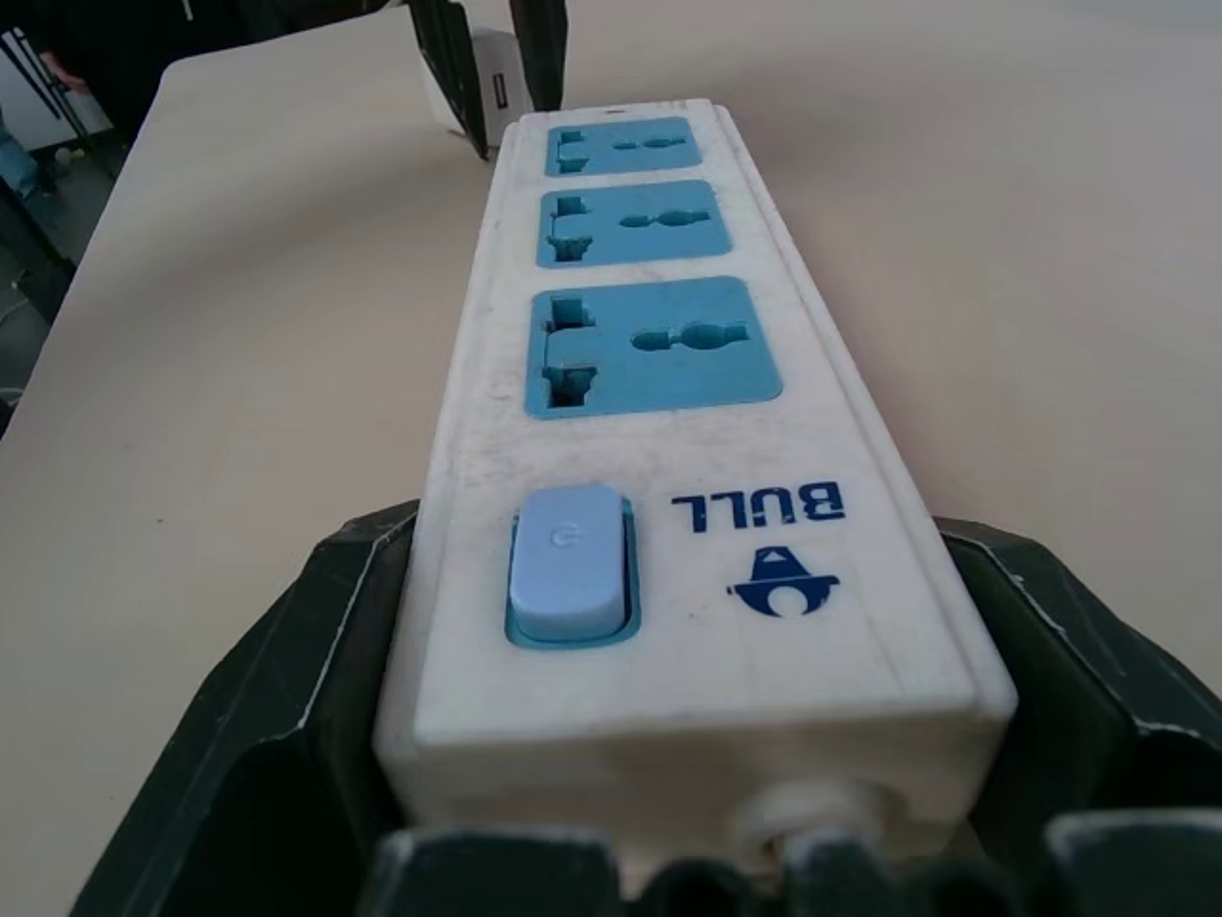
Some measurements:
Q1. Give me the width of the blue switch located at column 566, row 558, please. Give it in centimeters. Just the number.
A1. 1.0

